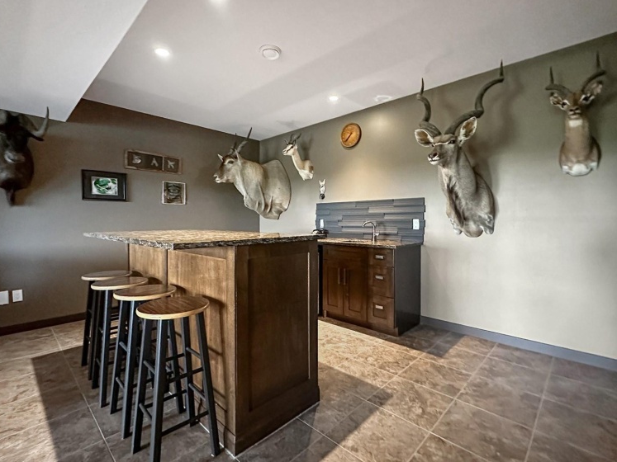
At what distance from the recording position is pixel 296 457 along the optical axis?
4.88 ft

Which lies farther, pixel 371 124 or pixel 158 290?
pixel 371 124

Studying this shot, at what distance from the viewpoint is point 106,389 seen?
1929mm

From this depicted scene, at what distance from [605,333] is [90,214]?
5.40 m

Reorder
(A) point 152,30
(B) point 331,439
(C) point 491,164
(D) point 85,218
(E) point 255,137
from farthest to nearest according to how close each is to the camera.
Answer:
(E) point 255,137, (D) point 85,218, (C) point 491,164, (A) point 152,30, (B) point 331,439

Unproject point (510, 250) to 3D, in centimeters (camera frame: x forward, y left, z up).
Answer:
(284, -197, -19)

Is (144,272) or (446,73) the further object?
(446,73)

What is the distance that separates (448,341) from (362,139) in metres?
2.65

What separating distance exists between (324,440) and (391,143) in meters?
3.17

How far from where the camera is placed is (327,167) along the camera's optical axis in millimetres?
4406

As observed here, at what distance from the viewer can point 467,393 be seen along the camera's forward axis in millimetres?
2051

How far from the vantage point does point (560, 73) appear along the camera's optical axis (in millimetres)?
2552

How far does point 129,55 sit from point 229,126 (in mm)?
2093

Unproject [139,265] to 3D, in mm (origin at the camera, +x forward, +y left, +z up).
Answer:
(2598, 1502, -304)

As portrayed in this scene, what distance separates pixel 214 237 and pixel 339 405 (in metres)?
1.36

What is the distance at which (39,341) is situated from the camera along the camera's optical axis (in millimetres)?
2947

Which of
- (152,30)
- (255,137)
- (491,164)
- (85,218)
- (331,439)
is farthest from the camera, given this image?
(255,137)

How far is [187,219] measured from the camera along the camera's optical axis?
4523mm

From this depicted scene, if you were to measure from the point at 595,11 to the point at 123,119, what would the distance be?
484cm

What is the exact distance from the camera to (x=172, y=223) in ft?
14.3

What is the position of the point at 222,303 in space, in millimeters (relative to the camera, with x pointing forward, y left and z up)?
(1579, 463, -390)

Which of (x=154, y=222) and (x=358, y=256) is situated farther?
(x=154, y=222)

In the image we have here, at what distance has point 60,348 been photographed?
2788 millimetres
